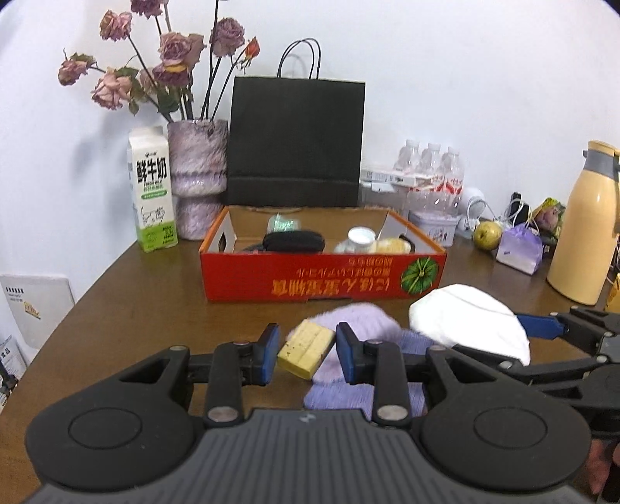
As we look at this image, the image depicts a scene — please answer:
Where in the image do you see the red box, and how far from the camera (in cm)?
(322, 279), 35.9 cm

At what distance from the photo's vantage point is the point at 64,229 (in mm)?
602

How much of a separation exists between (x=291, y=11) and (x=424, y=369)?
72.0 cm

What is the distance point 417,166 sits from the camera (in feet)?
2.115

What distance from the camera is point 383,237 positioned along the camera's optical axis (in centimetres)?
57.1

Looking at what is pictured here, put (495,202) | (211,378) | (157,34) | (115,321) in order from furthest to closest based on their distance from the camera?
(495,202)
(157,34)
(115,321)
(211,378)

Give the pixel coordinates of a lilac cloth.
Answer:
(360,330)

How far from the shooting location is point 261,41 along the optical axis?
506 mm

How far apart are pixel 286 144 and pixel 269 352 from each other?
0.473 metres

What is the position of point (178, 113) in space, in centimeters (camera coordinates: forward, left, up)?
(45.3, 24.4, 27.2)

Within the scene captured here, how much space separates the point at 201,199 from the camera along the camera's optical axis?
1.732 ft

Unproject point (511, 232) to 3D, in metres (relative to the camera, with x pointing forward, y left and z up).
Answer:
(0.503, -0.431, 0.055)

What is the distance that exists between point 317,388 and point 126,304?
0.906 feet

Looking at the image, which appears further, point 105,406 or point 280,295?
point 280,295

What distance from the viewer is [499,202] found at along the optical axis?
729 millimetres

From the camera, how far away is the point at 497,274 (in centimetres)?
47.8

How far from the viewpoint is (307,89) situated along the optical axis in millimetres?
474

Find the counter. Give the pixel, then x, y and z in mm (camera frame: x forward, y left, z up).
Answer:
(155, 295), at (362, 213, -51)

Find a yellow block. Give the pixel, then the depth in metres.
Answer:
(306, 349), 0.144 metres

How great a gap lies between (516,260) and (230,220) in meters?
0.596

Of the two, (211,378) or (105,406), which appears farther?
(211,378)
